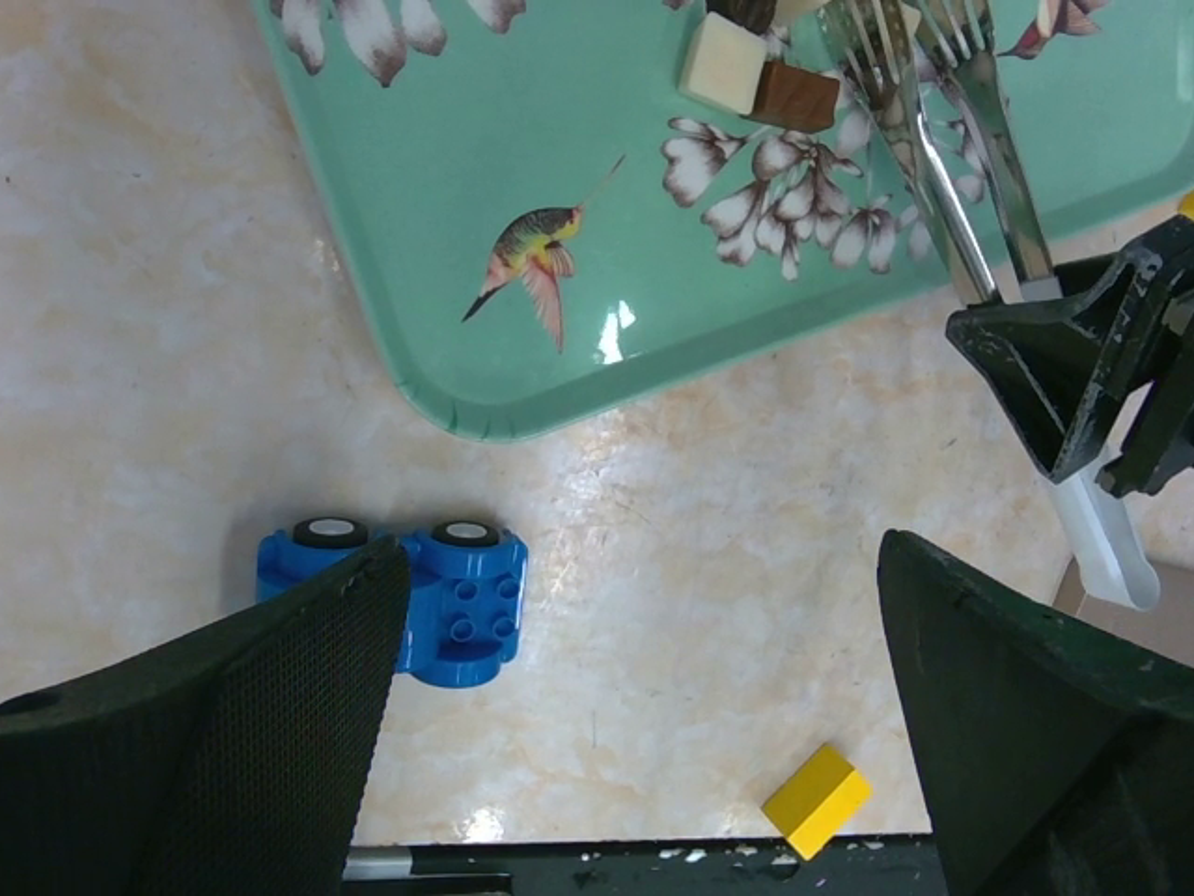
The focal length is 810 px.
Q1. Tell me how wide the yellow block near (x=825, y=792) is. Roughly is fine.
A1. roughly 3 cm

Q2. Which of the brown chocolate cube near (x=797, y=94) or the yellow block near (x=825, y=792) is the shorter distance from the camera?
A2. the brown chocolate cube

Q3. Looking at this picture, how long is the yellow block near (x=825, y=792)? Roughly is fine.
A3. roughly 5 cm

